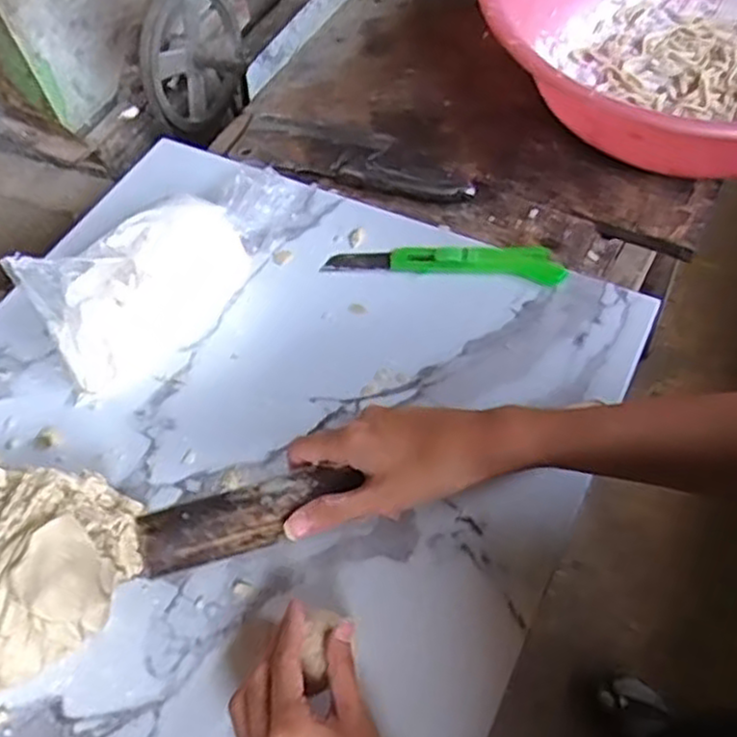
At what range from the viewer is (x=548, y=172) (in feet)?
2.183

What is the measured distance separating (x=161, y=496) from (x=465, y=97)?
0.483 m

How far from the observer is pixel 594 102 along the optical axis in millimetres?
549

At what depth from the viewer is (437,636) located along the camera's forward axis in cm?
46.1

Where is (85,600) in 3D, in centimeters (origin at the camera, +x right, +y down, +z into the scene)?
(-16.4, 13.5, 46.1)

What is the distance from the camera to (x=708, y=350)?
155.6cm

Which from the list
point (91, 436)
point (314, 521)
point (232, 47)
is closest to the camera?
point (314, 521)

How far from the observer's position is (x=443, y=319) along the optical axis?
578 mm

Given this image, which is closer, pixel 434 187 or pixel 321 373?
pixel 321 373

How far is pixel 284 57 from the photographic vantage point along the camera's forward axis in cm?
195.2

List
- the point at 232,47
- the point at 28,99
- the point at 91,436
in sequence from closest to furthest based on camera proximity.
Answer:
the point at 91,436 → the point at 28,99 → the point at 232,47

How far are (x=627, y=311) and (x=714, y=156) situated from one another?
144mm

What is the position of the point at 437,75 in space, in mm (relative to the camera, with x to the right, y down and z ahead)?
(73, -307, 761)

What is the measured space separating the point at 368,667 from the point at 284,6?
191.7cm

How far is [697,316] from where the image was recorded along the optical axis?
1.568 meters

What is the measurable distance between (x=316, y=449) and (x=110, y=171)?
768 millimetres

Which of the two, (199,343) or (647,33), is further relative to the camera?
(647,33)

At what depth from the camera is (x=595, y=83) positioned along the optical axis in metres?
0.723

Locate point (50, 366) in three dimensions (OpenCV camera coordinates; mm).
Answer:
(-244, -2, 606)

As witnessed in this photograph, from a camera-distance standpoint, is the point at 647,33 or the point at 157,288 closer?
the point at 157,288

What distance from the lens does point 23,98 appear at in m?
0.991

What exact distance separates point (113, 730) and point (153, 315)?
0.916ft

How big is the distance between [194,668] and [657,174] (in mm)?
535
